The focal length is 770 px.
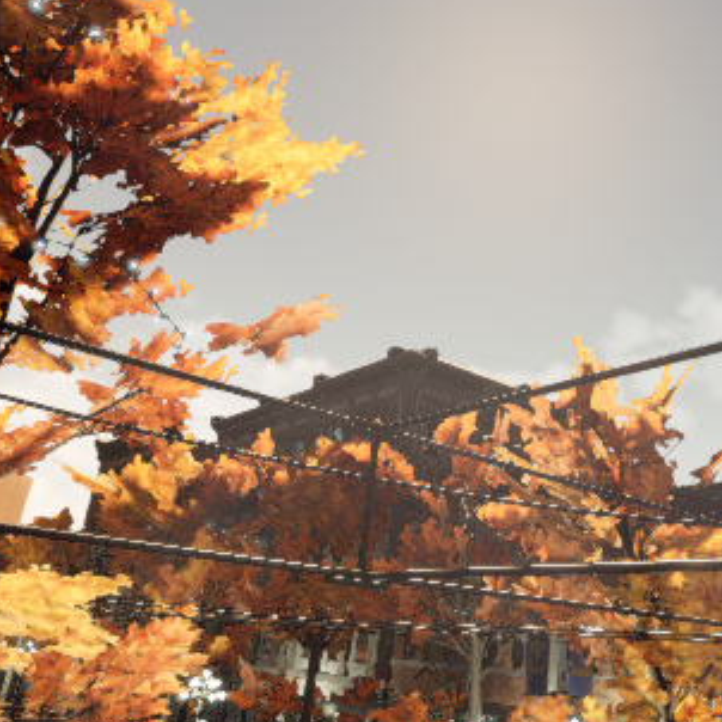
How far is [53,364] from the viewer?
6.32 meters

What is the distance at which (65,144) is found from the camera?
22.8ft

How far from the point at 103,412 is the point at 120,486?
21237mm

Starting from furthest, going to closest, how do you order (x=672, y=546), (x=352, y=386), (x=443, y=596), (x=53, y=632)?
1. (x=352, y=386)
2. (x=443, y=596)
3. (x=672, y=546)
4. (x=53, y=632)

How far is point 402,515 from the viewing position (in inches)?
1027

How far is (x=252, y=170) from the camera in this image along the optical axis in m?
8.52

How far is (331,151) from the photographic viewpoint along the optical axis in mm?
8620

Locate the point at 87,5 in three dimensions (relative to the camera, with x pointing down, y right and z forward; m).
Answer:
(-2.88, -2.15, 6.31)

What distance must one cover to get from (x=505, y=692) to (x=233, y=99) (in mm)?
18036

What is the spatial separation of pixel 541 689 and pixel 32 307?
55.4 feet

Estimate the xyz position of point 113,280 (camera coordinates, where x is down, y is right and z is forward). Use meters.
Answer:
(-0.74, -2.09, 7.02)

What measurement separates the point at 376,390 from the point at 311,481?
8.55 metres

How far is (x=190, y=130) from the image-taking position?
7347 mm

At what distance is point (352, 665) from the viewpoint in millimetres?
25840

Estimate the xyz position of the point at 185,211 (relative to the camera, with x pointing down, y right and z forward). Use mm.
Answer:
(-1145, -1271, 5908)

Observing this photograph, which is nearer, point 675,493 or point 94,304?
point 94,304

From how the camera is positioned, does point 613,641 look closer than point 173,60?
No

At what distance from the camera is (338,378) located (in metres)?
30.5

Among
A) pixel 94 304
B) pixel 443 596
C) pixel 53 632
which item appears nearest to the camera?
pixel 94 304

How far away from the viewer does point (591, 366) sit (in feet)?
44.7

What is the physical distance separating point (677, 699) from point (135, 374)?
11760 mm

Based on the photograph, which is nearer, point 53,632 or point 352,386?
point 53,632

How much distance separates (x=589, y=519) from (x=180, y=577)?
16290 mm
